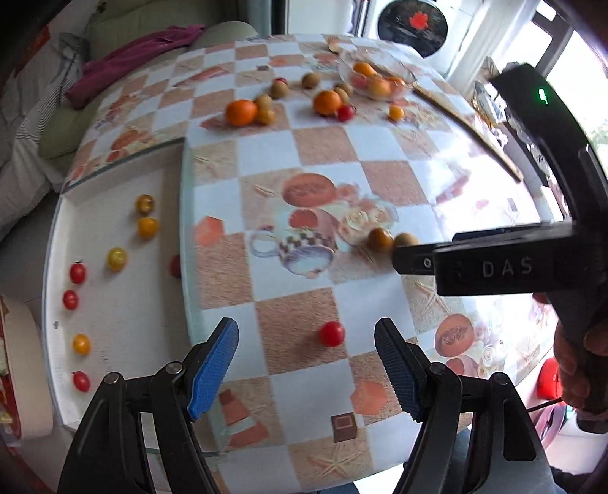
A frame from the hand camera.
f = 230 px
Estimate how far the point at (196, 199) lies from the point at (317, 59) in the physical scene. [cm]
Just about 36.1 cm.

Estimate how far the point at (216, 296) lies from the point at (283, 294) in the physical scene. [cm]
Just about 5.8 cm.

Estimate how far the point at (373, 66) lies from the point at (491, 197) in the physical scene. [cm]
Just about 29.8 cm.

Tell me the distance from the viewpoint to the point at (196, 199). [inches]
8.4 in or so.

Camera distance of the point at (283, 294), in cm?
19.1 cm.

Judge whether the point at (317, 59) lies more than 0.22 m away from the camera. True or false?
True.

